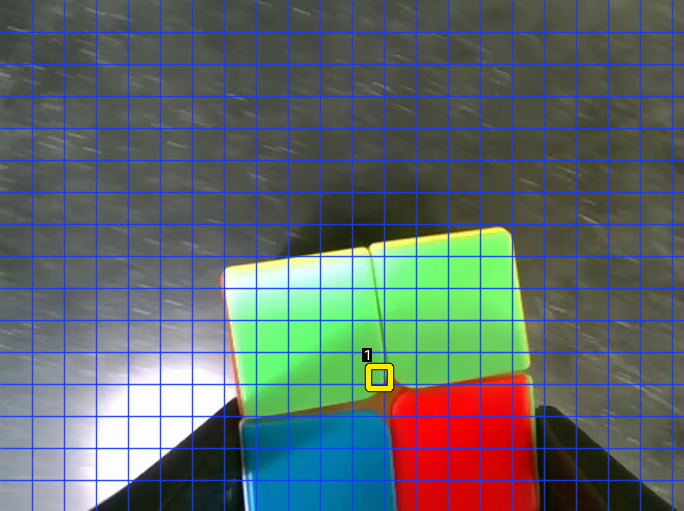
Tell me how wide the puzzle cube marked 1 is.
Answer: 26 mm
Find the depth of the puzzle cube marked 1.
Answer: 90 mm
